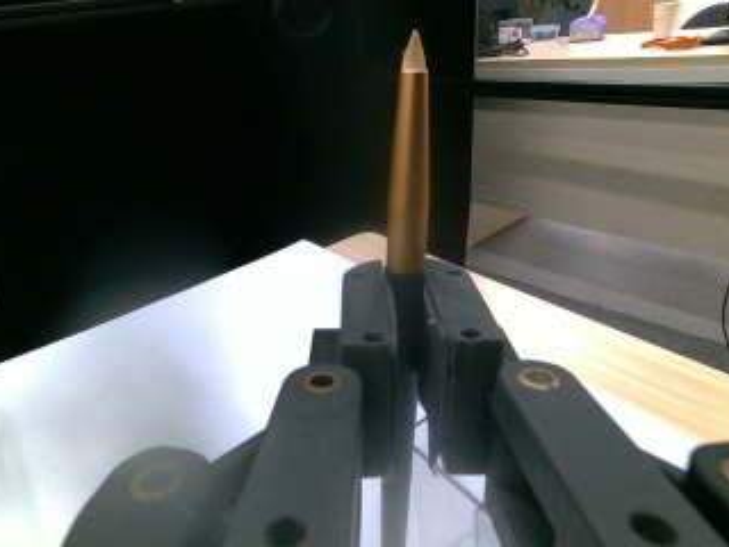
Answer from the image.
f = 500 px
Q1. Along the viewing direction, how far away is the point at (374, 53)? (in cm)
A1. 143.8cm.

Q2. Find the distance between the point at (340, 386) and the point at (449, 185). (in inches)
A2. 53.1in.

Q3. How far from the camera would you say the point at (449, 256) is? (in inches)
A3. 58.2in.

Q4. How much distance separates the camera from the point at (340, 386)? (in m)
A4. 0.065m.

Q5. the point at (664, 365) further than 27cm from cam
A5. Yes.

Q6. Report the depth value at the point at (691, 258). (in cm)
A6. 166.7cm.

